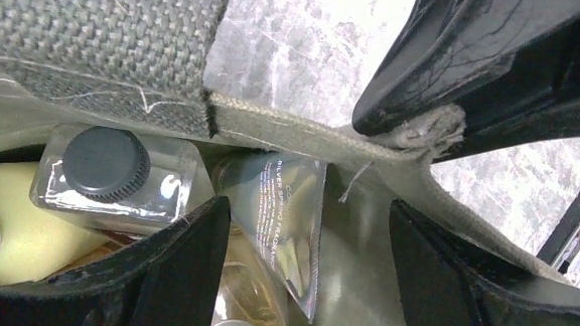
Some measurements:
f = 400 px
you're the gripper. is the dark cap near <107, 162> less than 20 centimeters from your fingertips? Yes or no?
yes

